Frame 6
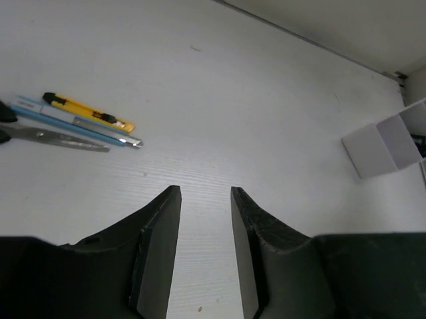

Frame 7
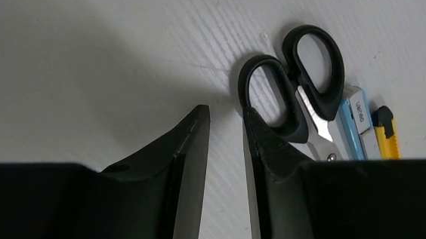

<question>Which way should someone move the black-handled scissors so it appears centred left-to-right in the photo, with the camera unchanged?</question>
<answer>left</answer>
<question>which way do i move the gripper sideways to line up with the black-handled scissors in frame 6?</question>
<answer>left</answer>
